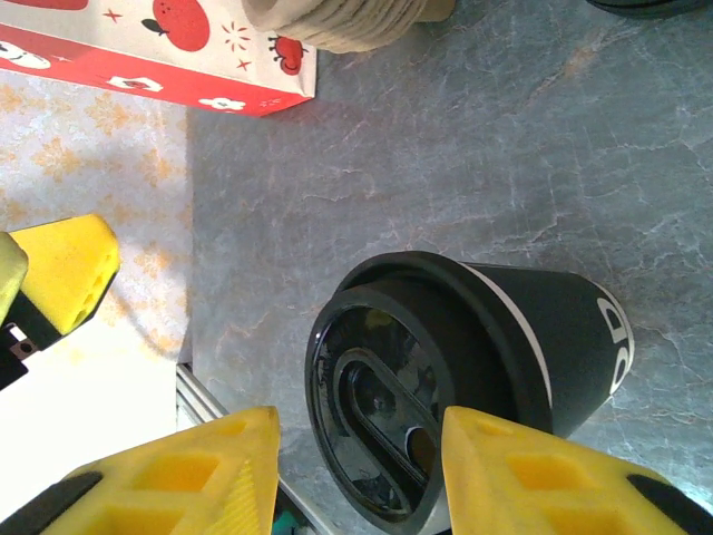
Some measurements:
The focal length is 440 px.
Q: Find the depth of point <171, 273>. Say it as you would aloud.
A: seventy-one centimetres
Q: Point <449, 426> vs point <391, 105>, which is nearer the lens?
A: point <449, 426>
Q: Check: point <76, 105> nearer than 150 centimetres to camera? Reply YES or NO.
A: YES
Q: Point <210, 68> is how far from the camera? Say it as you would aloud.
A: thirty-one centimetres
Q: Of the two, point <607, 23> and point <491, 480>, which one is farther back?
A: point <607, 23>
Q: Give the 3D distance separating point <76, 105> and point <449, 426>. Say it as you would aloud.
A: seventy centimetres
